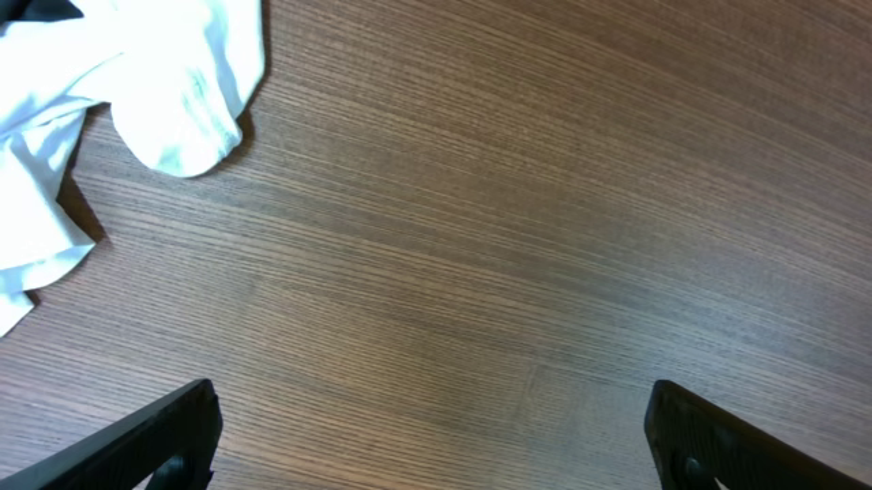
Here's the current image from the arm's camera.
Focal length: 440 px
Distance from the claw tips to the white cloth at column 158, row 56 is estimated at 20.7 cm.
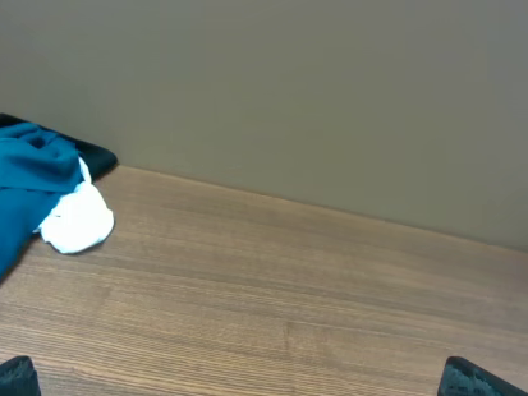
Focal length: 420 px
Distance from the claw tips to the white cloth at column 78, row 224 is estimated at 37.1 cm.
